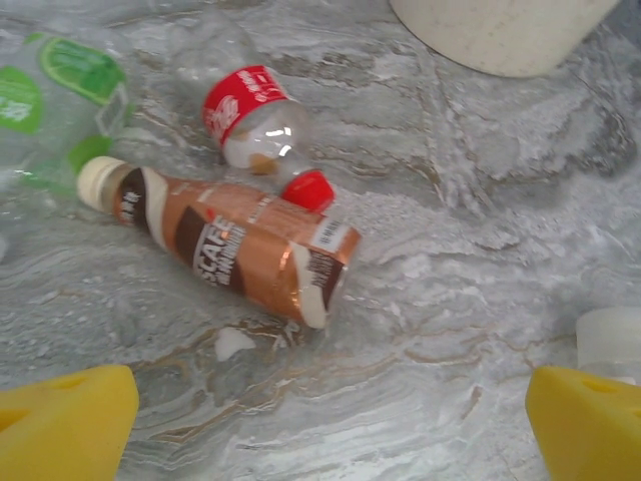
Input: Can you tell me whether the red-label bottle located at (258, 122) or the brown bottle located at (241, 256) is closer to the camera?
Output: brown bottle
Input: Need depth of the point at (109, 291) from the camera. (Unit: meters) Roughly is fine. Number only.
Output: 0.22
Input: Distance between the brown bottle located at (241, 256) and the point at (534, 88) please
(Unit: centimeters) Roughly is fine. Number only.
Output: 37
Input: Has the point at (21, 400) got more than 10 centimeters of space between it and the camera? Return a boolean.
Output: false
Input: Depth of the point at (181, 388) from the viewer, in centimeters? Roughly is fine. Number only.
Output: 21
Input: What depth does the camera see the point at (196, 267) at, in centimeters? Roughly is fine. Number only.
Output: 20
